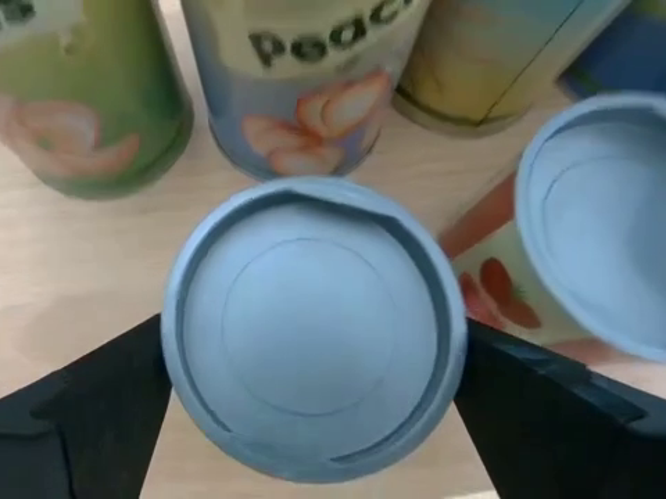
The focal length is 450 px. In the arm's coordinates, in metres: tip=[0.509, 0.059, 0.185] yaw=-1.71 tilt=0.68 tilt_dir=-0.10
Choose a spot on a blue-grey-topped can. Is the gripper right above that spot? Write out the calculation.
Blue-grey-topped can: pixel (315, 348)
Where the gripper would land: (315, 329)
Offset right in the image ≈ 0.000 m
Offset up in the image ≈ -0.006 m
Image right, in the arm's axes = (cos(yaw), sin(yaw)) = (cos(-1.71), sin(-1.71)) = (-0.139, -0.990)
Image up, in the arm's axes = (-sin(yaw), cos(yaw)) = (0.990, -0.139)
Move = offset right × image right + offset up × image up = 0.000 × (-0.139, -0.990) + (-0.006) × (0.990, -0.139) = (-0.006, 0.001) m
Goal = tip + move = (0.509, 0.059) + (-0.006, 0.001) = (0.503, 0.060) m
Length of the move = √((-0.006)² + 0.001²) = 0.006 m
Lined up (within 0.02 m)? 0.006 < 0.02, so yes
